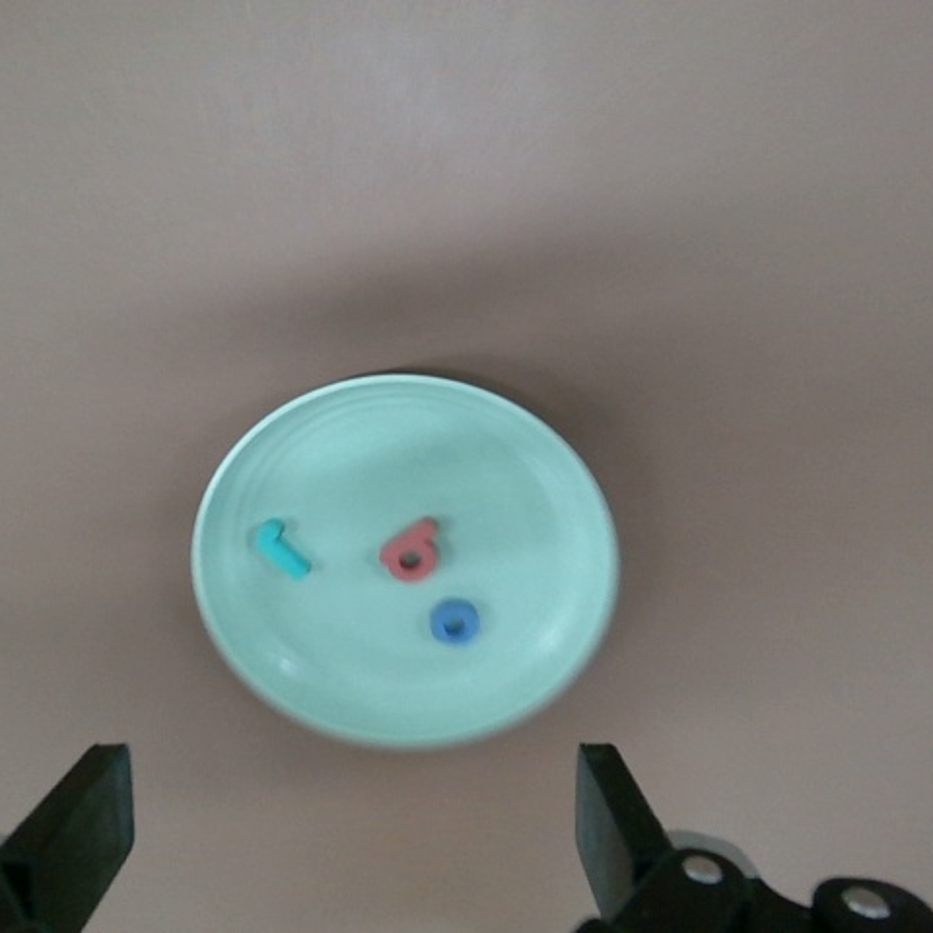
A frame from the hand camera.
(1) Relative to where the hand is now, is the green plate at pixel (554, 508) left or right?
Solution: Right
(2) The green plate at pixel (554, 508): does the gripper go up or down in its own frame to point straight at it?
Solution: Up
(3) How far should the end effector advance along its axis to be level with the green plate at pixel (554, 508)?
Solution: 0.191m
